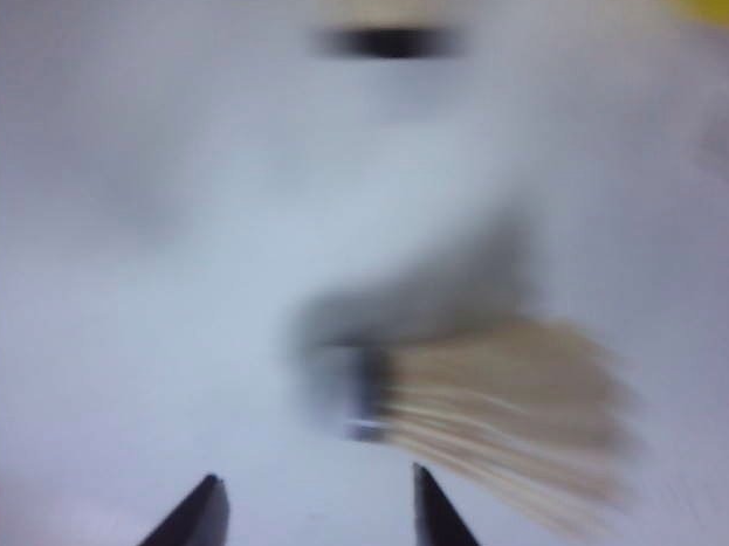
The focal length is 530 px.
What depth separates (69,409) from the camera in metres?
0.143

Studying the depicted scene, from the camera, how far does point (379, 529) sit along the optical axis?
193mm

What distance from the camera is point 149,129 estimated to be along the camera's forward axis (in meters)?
0.130

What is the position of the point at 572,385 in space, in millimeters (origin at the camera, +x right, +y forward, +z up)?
(80, 204, -43)

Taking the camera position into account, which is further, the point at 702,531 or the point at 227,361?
the point at 702,531

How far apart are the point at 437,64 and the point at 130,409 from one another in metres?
0.129

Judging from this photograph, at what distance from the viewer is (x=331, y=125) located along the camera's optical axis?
0.476 ft

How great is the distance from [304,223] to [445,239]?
46 mm

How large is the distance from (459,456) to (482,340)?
0.045 m

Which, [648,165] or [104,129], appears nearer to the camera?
[104,129]

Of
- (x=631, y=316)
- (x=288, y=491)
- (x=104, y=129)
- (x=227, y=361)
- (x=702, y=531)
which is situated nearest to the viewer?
(x=104, y=129)

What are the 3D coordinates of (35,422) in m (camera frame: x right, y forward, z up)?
(-0.086, 0.141, -0.039)

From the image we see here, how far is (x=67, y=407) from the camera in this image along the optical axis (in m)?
0.142

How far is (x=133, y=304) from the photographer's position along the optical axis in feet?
0.461

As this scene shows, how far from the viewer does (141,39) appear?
0.409 ft

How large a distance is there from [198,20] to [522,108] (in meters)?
0.096

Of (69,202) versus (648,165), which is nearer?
(69,202)

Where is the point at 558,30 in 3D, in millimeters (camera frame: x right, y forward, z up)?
(59, 161, 74)

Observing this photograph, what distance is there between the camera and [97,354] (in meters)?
0.141

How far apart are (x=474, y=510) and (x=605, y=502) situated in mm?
69

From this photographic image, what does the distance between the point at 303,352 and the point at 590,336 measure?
11.1 centimetres

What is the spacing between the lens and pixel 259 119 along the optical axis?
0.454 ft

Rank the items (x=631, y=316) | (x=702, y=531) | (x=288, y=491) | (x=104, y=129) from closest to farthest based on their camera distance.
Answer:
(x=104, y=129)
(x=288, y=491)
(x=631, y=316)
(x=702, y=531)
